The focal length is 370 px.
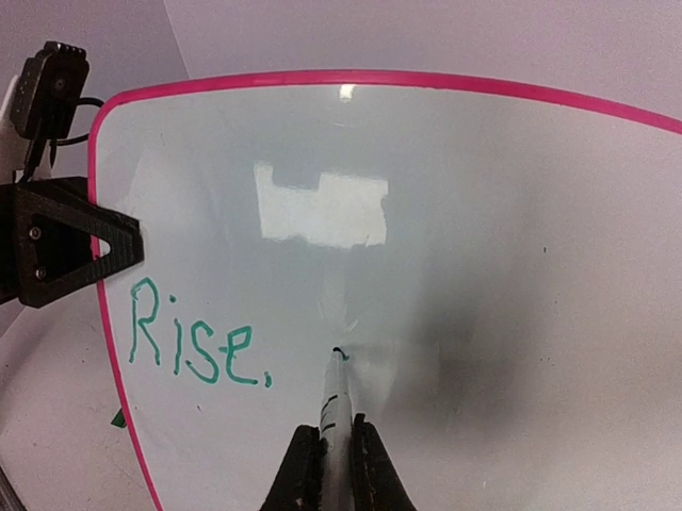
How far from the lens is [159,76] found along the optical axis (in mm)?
675

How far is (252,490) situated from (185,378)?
0.254 feet

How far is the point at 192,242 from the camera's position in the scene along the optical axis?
0.484 ft

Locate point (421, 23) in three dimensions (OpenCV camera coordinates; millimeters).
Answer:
(127, -333, 444)

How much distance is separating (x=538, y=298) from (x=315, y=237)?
8.7cm

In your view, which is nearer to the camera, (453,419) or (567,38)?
(453,419)

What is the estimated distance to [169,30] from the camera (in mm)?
650

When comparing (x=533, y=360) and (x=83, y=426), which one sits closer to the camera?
(x=533, y=360)

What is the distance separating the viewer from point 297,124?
127mm

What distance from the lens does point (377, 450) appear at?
0.077 meters

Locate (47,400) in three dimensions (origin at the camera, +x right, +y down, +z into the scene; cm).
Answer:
(-37.3, 18.8, 35.7)

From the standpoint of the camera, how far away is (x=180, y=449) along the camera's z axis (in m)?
0.181

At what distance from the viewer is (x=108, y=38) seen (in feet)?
1.741

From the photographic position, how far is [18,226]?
0.139 m

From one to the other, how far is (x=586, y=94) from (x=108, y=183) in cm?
55.2

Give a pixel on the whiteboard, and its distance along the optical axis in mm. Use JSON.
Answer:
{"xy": [480, 266], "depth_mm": 125}

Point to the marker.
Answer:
[334, 400]

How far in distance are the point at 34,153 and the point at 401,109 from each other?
0.195 metres
